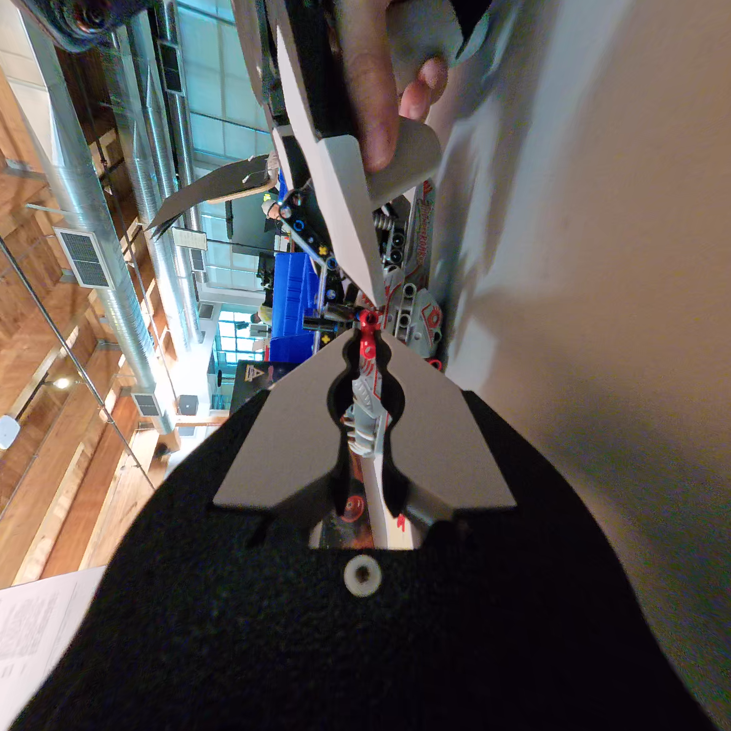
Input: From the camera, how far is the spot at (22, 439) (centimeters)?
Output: 346.8 cm
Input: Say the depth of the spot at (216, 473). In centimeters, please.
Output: 7.1 cm
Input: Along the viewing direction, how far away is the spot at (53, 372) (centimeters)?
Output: 369.6 cm
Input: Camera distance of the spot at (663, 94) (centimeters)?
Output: 8.4 cm
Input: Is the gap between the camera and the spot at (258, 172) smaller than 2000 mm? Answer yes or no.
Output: Yes
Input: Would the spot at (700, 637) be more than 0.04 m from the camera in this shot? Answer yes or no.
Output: Yes
